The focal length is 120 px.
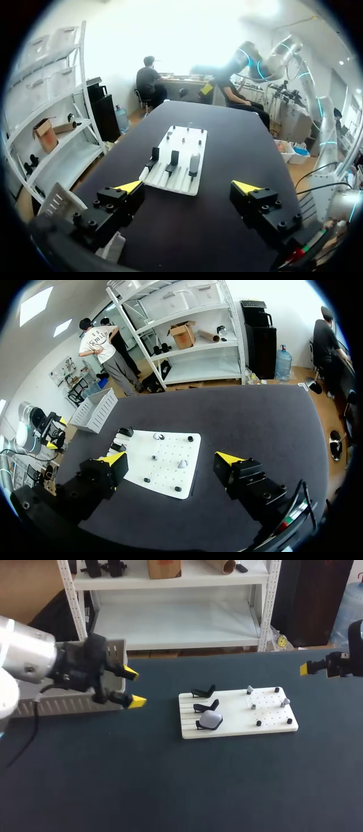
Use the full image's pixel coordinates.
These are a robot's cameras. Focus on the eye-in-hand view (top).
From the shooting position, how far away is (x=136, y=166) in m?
0.328

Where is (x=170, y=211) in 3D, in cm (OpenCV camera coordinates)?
(-3.6, 15.9, 22.5)

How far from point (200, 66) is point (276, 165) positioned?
2.299m

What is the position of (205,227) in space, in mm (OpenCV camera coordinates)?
(38, 183, 194)

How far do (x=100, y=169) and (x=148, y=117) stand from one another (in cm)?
38.1

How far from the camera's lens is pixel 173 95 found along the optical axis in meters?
2.317

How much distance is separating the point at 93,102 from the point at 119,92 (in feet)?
2.882

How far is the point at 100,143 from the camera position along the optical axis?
4.015 ft

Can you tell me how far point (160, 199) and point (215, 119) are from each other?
18.82 inches

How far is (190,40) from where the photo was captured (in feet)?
7.040

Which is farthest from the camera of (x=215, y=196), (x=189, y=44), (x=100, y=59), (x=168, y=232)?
(x=189, y=44)

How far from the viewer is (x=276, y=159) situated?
14.22 inches

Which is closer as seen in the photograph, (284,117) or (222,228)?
(222,228)

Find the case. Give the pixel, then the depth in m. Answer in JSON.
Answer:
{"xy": [194, 163], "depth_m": 0.281}

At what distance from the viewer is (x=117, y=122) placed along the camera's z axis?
1.579 m

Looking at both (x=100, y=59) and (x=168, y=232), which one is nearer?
(x=168, y=232)

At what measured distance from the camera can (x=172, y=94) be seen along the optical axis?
7.558 ft

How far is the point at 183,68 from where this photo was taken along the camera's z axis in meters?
2.226
